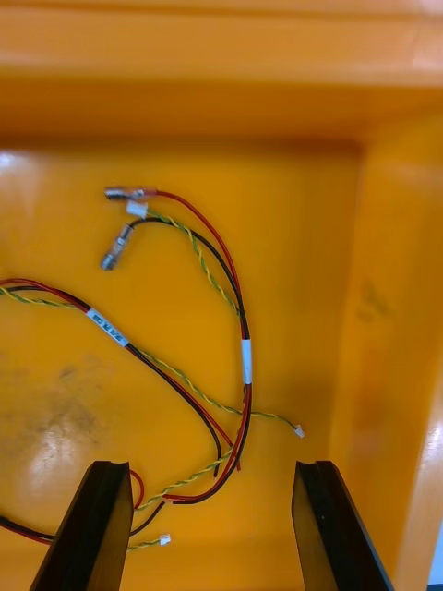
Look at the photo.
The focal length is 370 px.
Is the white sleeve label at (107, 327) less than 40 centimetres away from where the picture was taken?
yes
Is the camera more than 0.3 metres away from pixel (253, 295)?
no
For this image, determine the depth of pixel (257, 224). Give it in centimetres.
16.5 centimetres
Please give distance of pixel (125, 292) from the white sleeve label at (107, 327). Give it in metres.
0.019 metres
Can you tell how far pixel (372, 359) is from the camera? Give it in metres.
0.157 metres
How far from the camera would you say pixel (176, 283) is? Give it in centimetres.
17.0 centimetres
